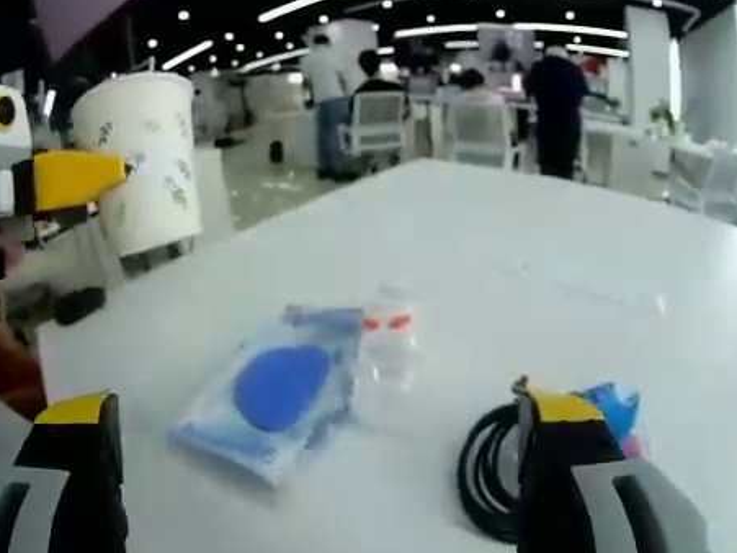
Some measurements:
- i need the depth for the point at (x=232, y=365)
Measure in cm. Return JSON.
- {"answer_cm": 31.3}
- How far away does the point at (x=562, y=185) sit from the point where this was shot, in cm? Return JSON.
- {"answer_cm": 83.3}
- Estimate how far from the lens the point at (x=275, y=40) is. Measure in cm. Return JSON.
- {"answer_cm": 412.7}
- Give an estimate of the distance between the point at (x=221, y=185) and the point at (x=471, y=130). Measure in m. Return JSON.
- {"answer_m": 1.796}
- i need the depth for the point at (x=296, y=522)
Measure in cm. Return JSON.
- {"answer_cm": 19.4}
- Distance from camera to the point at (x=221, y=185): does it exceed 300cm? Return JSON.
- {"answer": false}
